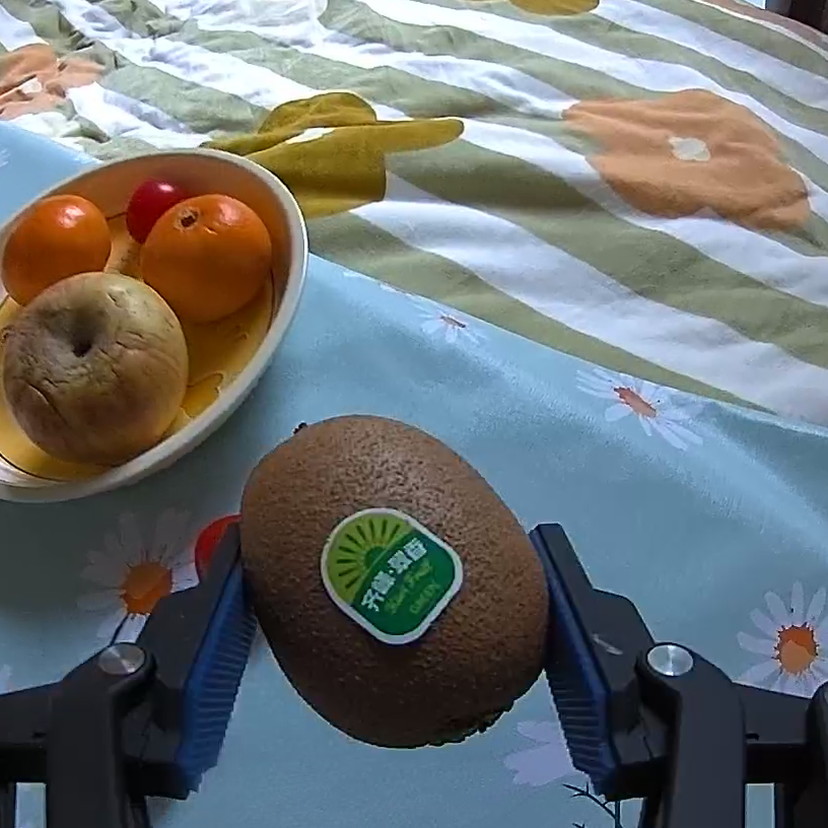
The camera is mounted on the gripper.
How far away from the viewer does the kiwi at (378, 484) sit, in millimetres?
~100mm.

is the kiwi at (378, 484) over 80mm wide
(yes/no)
No.

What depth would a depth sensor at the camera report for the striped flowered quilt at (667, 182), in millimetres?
~555mm.

